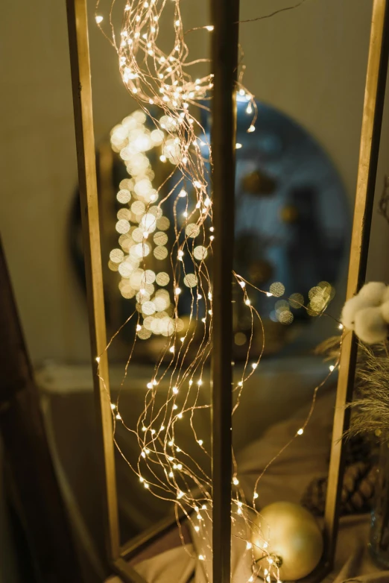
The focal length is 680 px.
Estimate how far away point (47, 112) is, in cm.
98.4
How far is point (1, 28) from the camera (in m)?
0.943
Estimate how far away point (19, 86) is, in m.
0.965
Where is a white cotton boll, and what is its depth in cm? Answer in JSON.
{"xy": [370, 326], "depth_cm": 64.3}
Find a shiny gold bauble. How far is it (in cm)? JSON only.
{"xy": [288, 540], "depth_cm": 74.4}
